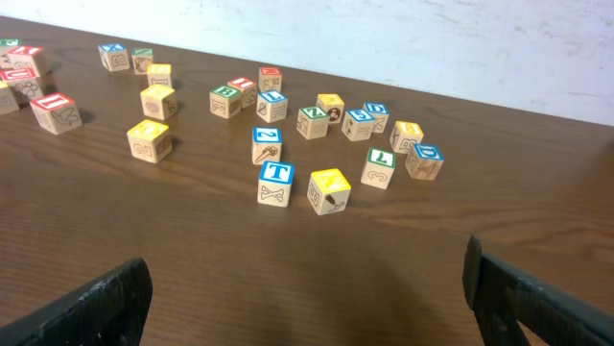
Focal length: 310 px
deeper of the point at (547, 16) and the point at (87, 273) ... the point at (547, 16)
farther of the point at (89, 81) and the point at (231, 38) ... the point at (231, 38)
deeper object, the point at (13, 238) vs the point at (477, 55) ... the point at (477, 55)
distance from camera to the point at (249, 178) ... 32.4cm
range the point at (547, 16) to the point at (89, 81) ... 68.3cm
